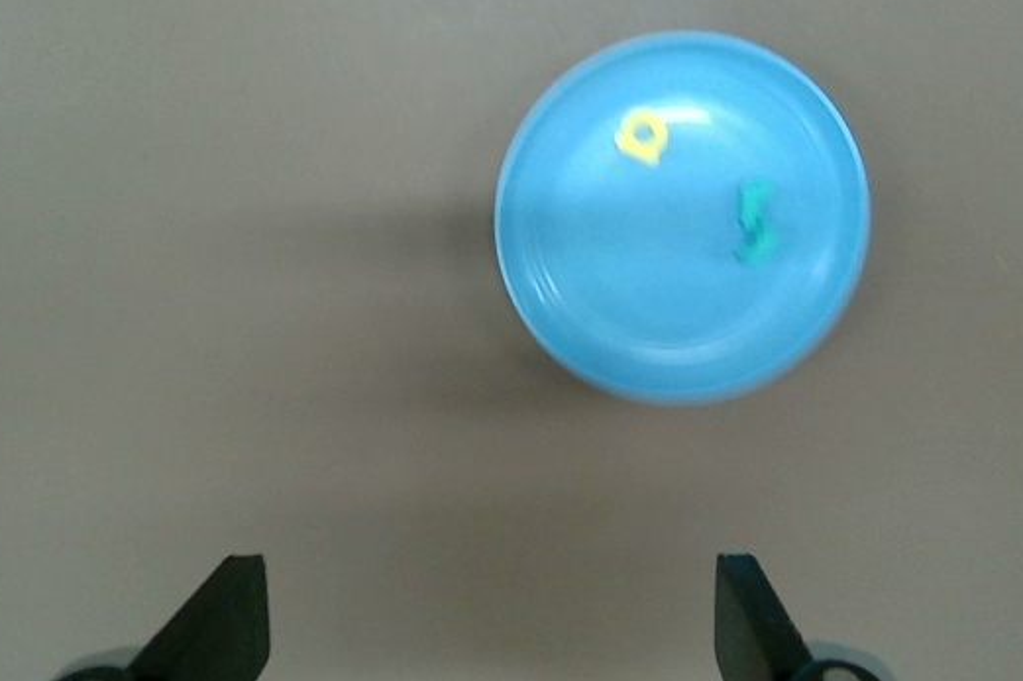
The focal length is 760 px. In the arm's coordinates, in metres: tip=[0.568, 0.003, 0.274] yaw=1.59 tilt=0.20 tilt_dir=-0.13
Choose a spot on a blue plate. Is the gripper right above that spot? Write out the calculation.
Blue plate: pixel (652, 316)
Spot straight below the gripper: (537, 259)
Error right in the image ≈ 0.064 m
Error up in the image ≈ -0.036 m
Image right, in the arm's axes = (cos(yaw), sin(yaw)) = (cos(1.59), sin(1.59)) = (-0.019, 1.000)
Image up, in the arm's axes = (-sin(yaw), cos(yaw)) = (-1.000, -0.019)
Move = error right × image right + error up × image up = 0.064 × (-0.019, 1.000) + (-0.036) × (-1.000, -0.019) = (0.035, 0.065) m
Goal = tip + move = (0.568, 0.003) + (0.035, 0.065) = (0.603, 0.068) m
Length of the move = √(0.035² + 0.065²) = 0.074 m
Lined up (within 0.02 m)? 0.074 ≥ 0.02, so no
